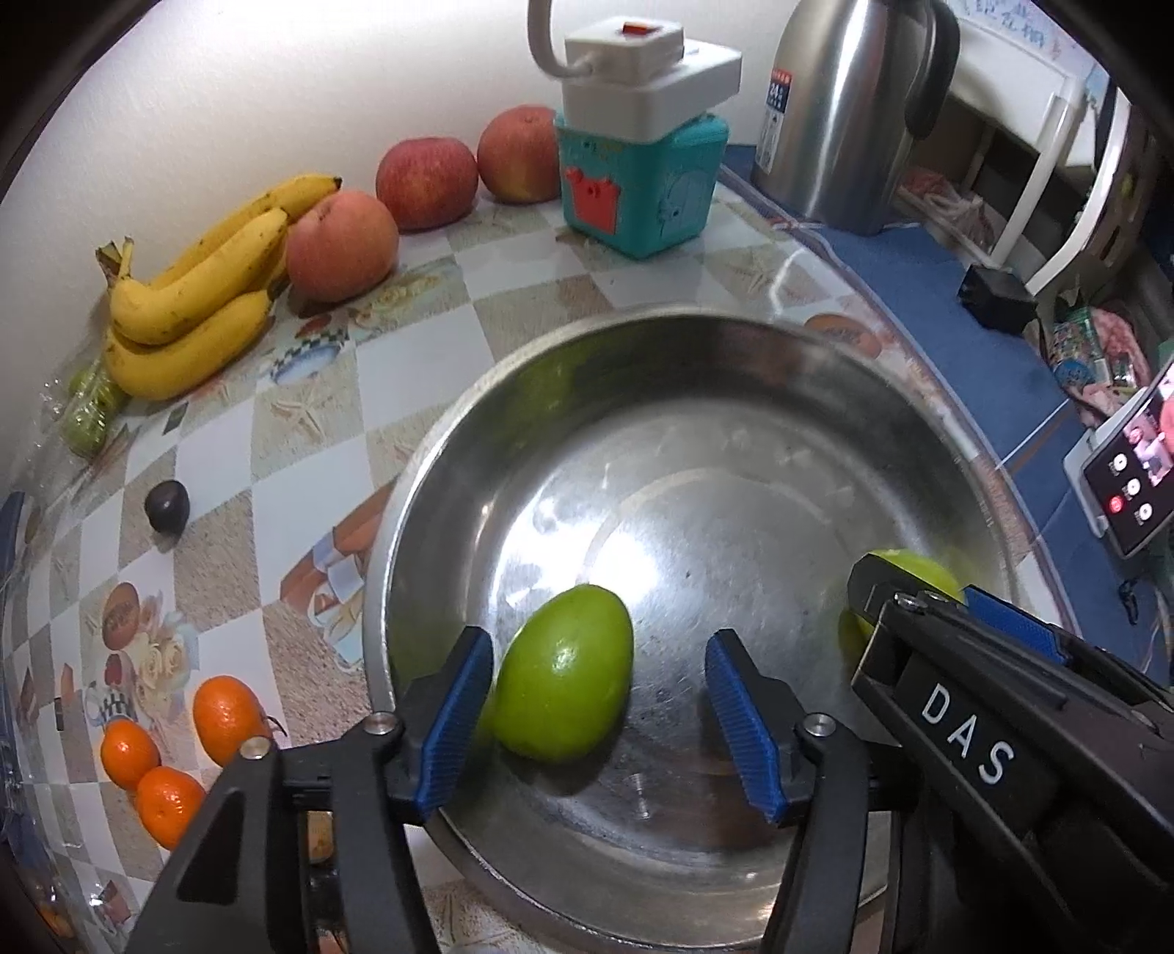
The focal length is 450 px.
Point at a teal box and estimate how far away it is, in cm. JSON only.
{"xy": [637, 197], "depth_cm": 19.2}
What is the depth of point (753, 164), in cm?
28.8
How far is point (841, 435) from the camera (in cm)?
17.5
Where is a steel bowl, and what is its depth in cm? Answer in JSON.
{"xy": [711, 468], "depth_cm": 17.6}
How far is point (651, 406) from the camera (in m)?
0.182
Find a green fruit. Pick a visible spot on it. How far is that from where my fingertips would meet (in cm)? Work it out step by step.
Where the fingertips would meet: pixel (593, 634), depth ≈ 13.1 cm
Green fruit: pixel (564, 677), depth ≈ 11.5 cm
Forward = object depth - fingertip depth = 11.5 - 13.1 = -1.6 cm
Right of the fingertips ≈ -0.8 cm
Down from the fingertips ≈ 0.8 cm
Distance = √(forward² + right² + down²) = √((-1.6)² + (-0.8)² + 0.8²) = 2.0 cm
